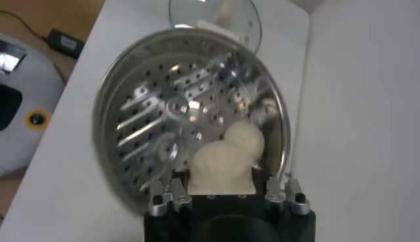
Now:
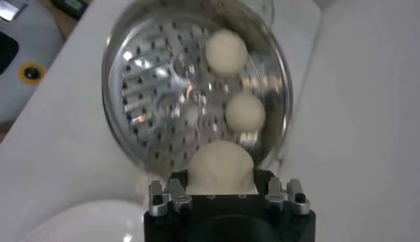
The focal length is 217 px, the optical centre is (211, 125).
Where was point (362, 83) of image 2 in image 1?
[362, 86]
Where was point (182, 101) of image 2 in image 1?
[178, 141]
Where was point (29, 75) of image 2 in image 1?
[34, 121]
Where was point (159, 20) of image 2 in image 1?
[146, 65]
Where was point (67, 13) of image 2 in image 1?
[66, 53]
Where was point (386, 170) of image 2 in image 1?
[401, 179]
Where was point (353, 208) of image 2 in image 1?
[373, 222]
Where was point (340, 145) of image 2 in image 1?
[349, 154]
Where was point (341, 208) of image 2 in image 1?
[360, 223]
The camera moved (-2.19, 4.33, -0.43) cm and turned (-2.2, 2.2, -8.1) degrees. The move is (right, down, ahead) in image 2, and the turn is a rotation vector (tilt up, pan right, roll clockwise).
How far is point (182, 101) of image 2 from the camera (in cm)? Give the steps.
Same point in image 1: (178, 141)
Lens distortion: small
Without the rotation = (178, 141) rotated by (2.2, -2.2, 8.1) degrees = (168, 127)
Shift in y = 127 - 101 = 26 px
Pixels from centre = 127 - 125 = 2 px
Depth = (focal length * move down - pixels from centre * move ahead) / shift = (217 * 4.33 - 2 * (-0.43)) / 26 = (939.61 - (-0.86)) / 26 = 940.47 / 26 = 36.2 cm
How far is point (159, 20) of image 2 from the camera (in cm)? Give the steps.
Same point in image 1: (146, 65)
Lens distortion: small
Without the rotation = (146, 65) rotated by (2.2, -2.2, 8.1) degrees = (146, 46)
Shift in y = 46 - 20 = 26 px
Pixels from centre = 46 - 125 = -79 px
Depth = (focal length * move down - pixels from centre * move ahead) / shift = (217 * 4.33 - (-79) * (-0.43)) / 26 = (939.61 - 33.97) / 26 = 905.64 / 26 = 34.8 cm
